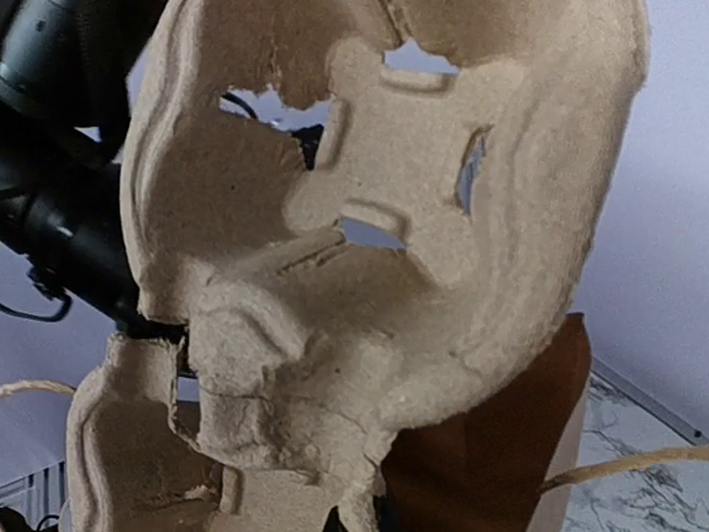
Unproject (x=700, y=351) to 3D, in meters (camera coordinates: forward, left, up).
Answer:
(0.436, -0.401, -0.095)

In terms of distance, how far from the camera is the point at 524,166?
0.202 ft

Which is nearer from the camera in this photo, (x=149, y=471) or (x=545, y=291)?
(x=545, y=291)

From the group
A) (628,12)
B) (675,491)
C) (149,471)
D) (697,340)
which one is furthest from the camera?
(697,340)

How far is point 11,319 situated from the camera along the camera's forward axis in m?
0.482

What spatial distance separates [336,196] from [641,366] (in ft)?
1.908

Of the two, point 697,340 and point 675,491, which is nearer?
point 675,491

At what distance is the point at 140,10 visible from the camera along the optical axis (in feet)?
0.451

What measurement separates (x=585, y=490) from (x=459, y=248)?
0.464 metres

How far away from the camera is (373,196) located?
0.115 metres

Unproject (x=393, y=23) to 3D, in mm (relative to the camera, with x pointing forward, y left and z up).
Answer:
(99, -9, 56)

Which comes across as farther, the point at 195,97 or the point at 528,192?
the point at 195,97

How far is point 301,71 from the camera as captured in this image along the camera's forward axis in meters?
0.112

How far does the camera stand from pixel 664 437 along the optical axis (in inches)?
17.85

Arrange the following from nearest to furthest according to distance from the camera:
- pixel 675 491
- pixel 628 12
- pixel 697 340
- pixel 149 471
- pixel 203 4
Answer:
pixel 628 12
pixel 203 4
pixel 149 471
pixel 675 491
pixel 697 340

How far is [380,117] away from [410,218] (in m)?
0.027

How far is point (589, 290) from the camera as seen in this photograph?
583 millimetres

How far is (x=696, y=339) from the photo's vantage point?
17.25 inches

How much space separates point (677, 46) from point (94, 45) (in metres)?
0.481

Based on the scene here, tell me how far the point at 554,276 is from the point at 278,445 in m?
0.058

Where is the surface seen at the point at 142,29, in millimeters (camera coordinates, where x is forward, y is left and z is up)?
(143, 76, 86)

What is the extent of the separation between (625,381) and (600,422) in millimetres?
88

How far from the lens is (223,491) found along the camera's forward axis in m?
0.133
